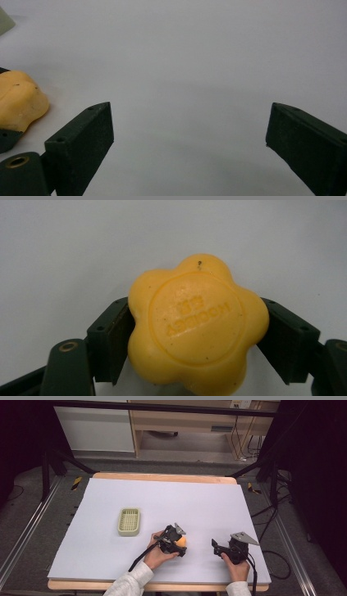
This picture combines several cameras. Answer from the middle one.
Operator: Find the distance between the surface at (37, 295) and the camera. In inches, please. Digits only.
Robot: 4.4
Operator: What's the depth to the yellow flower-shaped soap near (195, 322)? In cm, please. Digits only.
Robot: 6.0
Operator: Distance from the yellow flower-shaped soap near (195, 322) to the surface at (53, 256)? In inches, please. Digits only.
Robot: 4.5
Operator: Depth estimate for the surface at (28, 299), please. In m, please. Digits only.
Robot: 0.111
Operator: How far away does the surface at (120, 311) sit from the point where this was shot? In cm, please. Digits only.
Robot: 7.8
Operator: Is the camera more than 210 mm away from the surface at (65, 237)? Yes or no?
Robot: no
